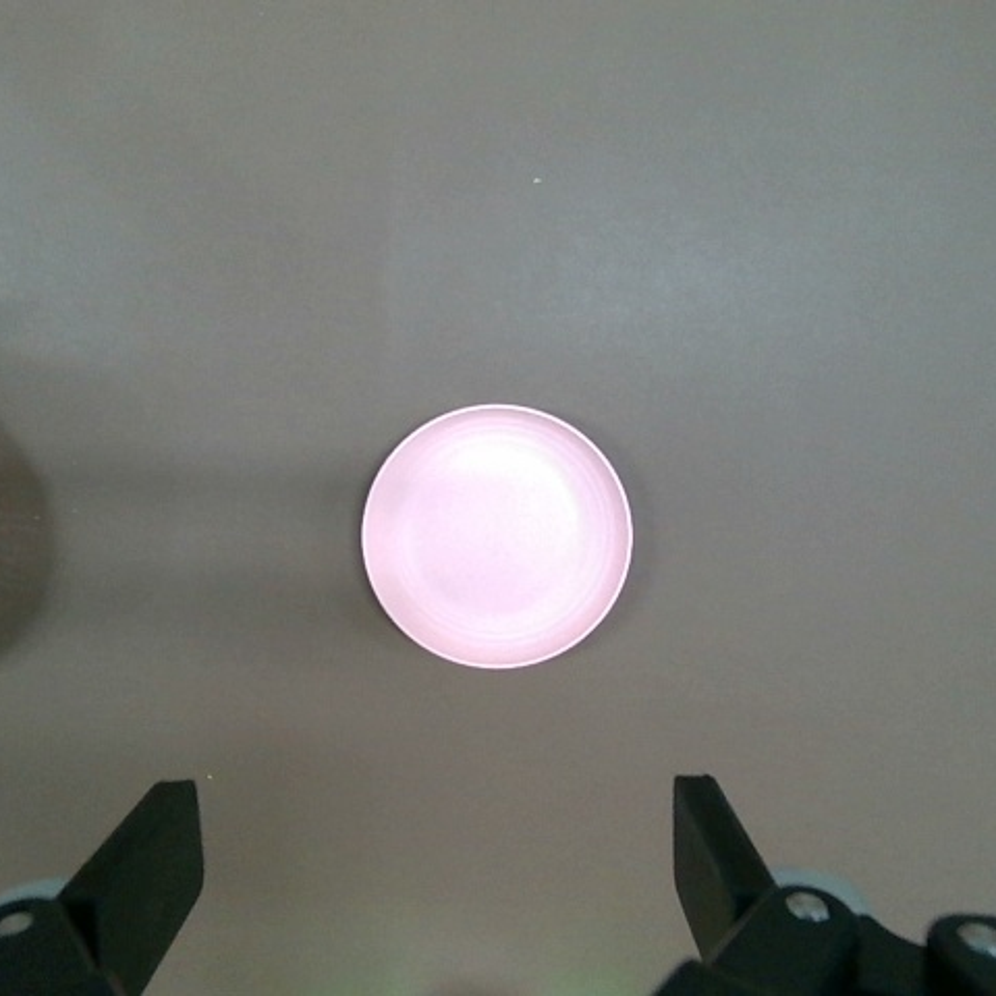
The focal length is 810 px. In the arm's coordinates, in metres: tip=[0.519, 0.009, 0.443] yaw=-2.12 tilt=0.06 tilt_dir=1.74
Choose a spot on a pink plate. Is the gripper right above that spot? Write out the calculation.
Pink plate: at (496, 530)
Spot straight below the gripper: (496, 491)
Offset right in the picture: about -0.001 m
Offset up in the picture: about -0.030 m
Picture right, in the arm's axes = (cos(yaw), sin(yaw)) = (cos(-2.12), sin(-2.12)) = (-0.522, -0.853)
Picture up, in the arm's axes = (-sin(yaw), cos(yaw)) = (0.853, -0.522)
Move = offset right * picture right + offset up * picture up = -0.001 * (-0.522, -0.853) + (-0.030) * (0.853, -0.522) = (-0.025, 0.017) m
Goal = tip + move = (0.519, 0.009) + (-0.025, 0.017) = (0.494, 0.026) m
Distance to move = sqrt((-0.025)^2 + 0.017^2) = 0.030 m
Lined up (within 0.02 m)? 0.030 >= 0.02, so no
